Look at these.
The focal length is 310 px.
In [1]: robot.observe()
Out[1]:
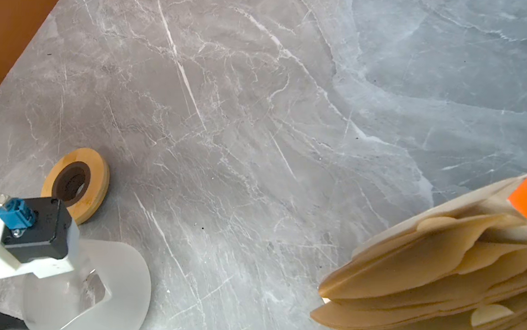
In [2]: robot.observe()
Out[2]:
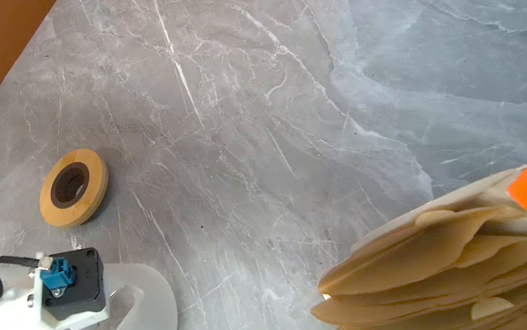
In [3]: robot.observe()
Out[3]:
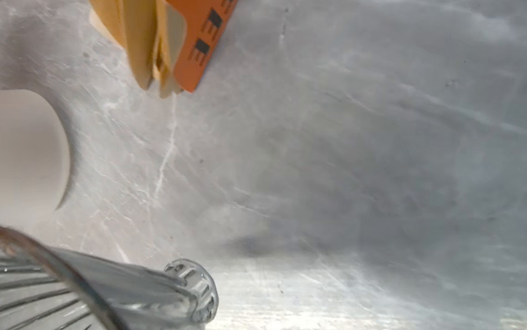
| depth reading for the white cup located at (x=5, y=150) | 17 centimetres. |
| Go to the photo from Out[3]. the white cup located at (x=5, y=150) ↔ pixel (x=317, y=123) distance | 19 centimetres. |
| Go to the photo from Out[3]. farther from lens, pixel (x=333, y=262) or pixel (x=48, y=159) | Pixel (x=48, y=159). |
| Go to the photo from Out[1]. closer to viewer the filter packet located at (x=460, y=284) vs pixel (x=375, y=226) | The filter packet located at (x=460, y=284). |
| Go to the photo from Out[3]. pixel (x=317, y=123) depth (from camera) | 16 centimetres. |
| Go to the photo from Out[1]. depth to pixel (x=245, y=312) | 28 centimetres. |
